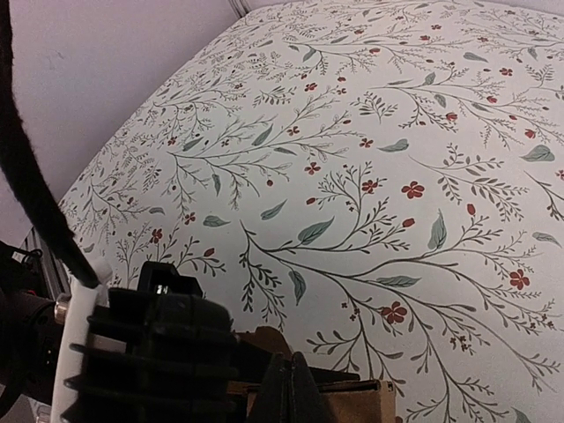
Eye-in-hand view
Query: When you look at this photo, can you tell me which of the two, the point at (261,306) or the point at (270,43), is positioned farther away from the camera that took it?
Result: The point at (270,43) is the more distant one.
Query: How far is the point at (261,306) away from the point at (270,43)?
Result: My estimate is 44.9 cm.
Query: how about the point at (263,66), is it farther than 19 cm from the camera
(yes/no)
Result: yes
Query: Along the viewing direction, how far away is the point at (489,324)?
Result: About 14.5 cm.
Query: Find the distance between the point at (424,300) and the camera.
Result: About 17.1 cm from the camera.
